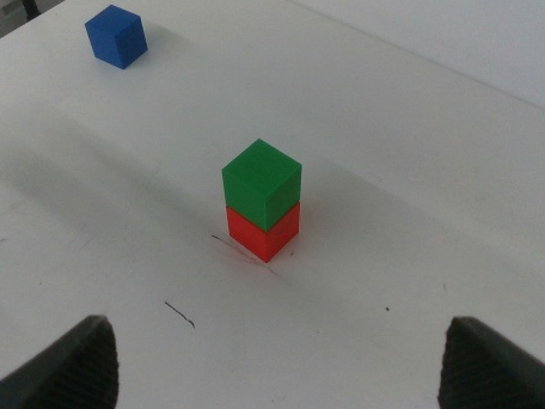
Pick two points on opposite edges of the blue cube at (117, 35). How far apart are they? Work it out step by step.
Real span ≈ 7.9 cm
Opposite edges: (95, 53), (140, 19)
Apparent span = √((140 - 95)² + (53 - 19)²) = 56 px
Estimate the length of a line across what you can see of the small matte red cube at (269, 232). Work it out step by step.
Real span ≈ 6.7 cm
Opposite edges: (230, 234), (298, 231)
Apparent span = √((298 - 230)² + (234 - 231)²) = 68 px
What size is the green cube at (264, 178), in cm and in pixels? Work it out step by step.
Real span ≈ 6.8 cm
Opposite edges: (239, 213), (283, 153)
Apparent span = √((283 - 239)² + (213 - 153)²) = 74 px
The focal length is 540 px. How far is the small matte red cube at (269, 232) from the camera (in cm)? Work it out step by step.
Depth = focal length · real span / apparent span = 540 · 6.7 / 68 = 53.2 cm
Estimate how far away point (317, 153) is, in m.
0.612
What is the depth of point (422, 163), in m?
0.595
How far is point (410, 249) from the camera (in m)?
0.528
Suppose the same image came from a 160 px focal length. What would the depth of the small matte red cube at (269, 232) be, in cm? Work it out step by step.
Depth = focal length · real span / apparent span = 160 · 6.7 / 68 = 15.8 cm
